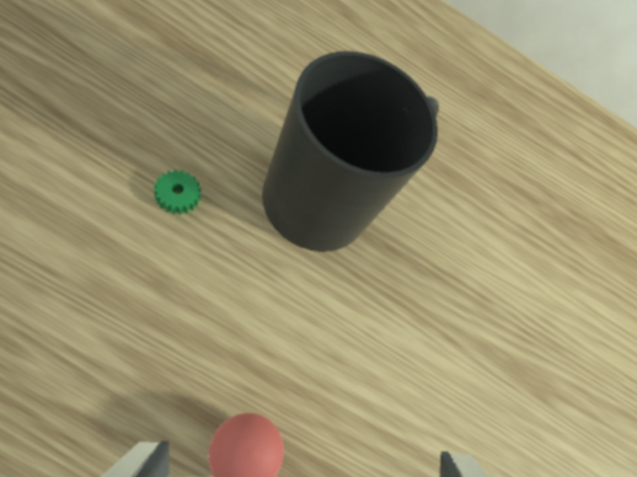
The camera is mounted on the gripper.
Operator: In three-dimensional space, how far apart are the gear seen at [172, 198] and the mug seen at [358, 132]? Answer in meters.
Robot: 0.135
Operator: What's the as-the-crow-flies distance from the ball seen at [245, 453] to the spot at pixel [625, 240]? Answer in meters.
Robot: 0.387
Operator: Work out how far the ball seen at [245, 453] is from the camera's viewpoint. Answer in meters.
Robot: 0.214
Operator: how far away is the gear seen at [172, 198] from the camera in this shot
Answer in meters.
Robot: 0.289
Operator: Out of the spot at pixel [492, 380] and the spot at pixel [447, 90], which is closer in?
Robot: spot at pixel [492, 380]
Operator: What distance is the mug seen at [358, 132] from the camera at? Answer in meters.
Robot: 0.311
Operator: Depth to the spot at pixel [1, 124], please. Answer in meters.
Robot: 0.287
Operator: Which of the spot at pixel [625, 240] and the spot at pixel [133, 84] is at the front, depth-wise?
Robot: spot at pixel [133, 84]
